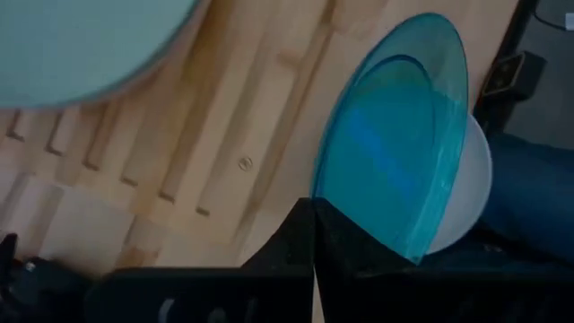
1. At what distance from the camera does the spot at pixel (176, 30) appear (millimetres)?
Estimated at 155 millimetres.
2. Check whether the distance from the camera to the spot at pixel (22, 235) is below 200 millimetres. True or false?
False.
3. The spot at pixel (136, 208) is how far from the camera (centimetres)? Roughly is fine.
About 19 centimetres from the camera.
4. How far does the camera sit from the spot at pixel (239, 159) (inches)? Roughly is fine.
Depth: 8 inches.
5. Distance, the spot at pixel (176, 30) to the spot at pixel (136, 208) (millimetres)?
Around 114 millimetres, point to point.
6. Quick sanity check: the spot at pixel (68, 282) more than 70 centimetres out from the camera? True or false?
False.
